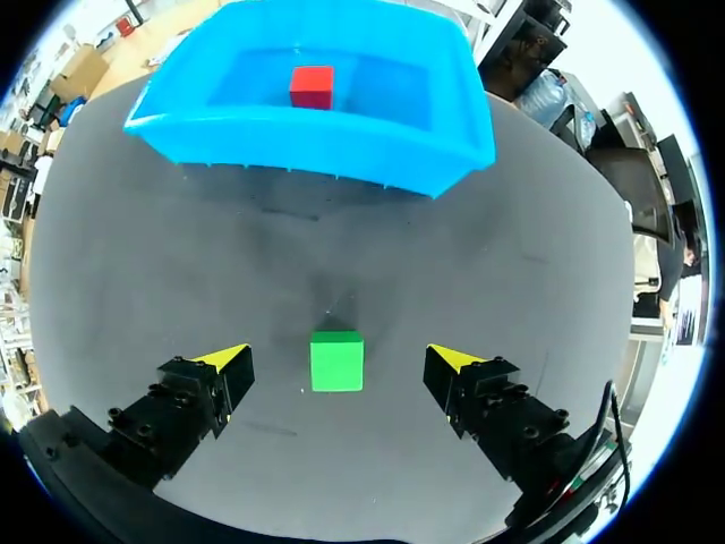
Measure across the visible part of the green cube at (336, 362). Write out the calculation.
True size ≈ 2.9 cm
Edge pixels: (309, 362), (364, 362)
Apparent size = 364 - 309 = 55 px
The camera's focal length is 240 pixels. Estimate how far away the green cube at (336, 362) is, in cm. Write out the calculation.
Distance = focal length × true size / apparent size = 240 × 2.9 / 55 = 12.7 cm
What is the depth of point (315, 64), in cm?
16.5
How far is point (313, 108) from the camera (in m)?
0.152
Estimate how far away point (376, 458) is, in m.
0.142
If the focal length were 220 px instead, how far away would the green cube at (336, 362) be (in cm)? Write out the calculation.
Distance = focal length × true size / apparent size = 220 × 2.9 / 55 = 11.6 cm
